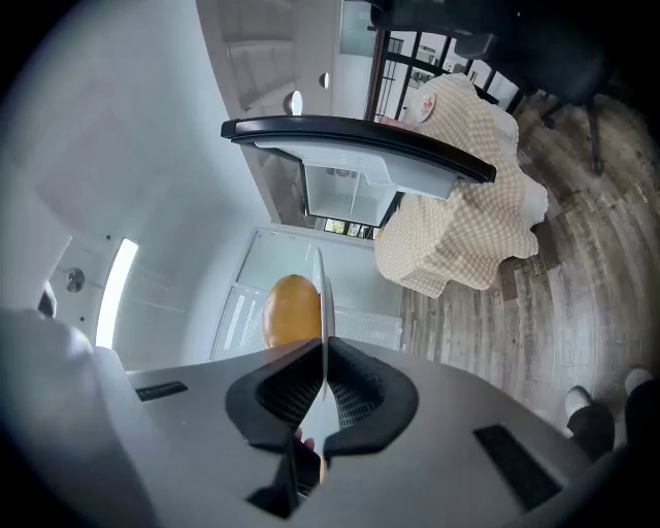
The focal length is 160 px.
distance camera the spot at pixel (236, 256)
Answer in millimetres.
2112 mm
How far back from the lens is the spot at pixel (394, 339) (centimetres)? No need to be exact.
174 cm
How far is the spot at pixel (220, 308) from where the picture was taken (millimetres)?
1784 mm
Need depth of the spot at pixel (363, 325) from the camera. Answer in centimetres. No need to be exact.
182 cm
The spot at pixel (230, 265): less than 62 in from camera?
no
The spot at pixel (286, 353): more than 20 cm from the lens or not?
no
